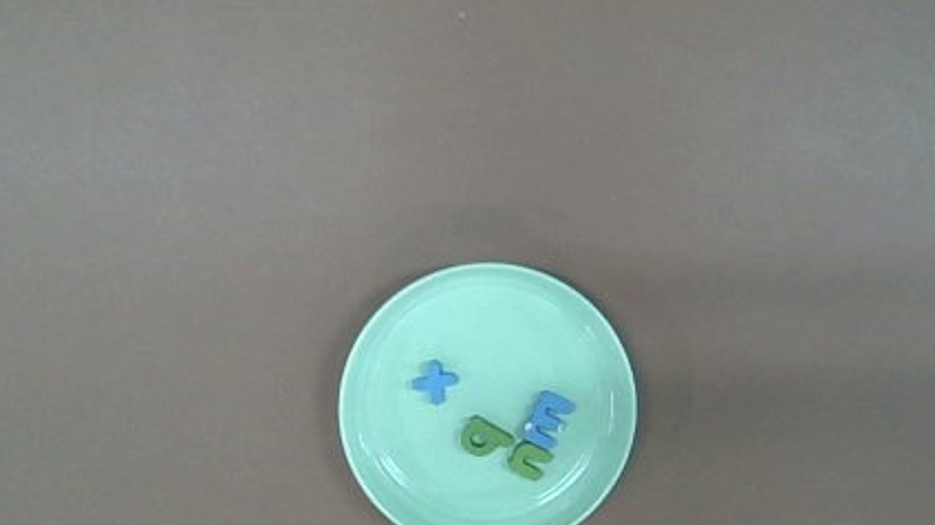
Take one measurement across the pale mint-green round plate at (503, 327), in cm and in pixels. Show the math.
Actual span ≈ 19.9 cm
Edge pixels: (340, 408), (636, 408)
Span in the image = 636 - 340 = 296 px
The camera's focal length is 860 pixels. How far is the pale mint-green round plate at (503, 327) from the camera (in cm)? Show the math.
Depth = focal length * actual span / span in the image = 860 * 19.9 / 296 = 57.8 cm
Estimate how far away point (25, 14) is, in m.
0.567
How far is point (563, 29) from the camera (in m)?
0.577
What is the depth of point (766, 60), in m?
0.581
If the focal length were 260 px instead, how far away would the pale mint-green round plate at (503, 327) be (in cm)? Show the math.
Depth = focal length * actual span / span in the image = 260 * 19.9 / 296 = 17.5 cm
